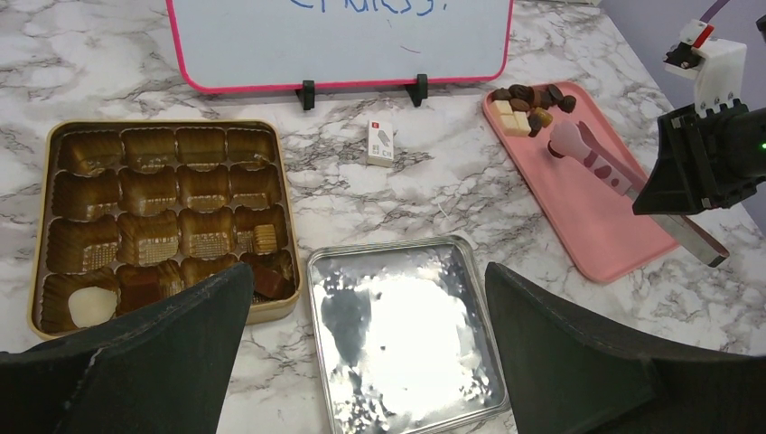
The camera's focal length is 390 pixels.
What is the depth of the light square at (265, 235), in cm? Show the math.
Physical span ≈ 2.7 cm
Edges: (265, 224), (265, 253)
Apparent span = 253 − 224 = 29 px
Depth = focal length × physical span ÷ apparent span = 390 × 2.7 ÷ 29 = 36.3 cm
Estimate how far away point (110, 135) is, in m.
0.338
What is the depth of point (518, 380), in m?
0.114
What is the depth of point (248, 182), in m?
0.373
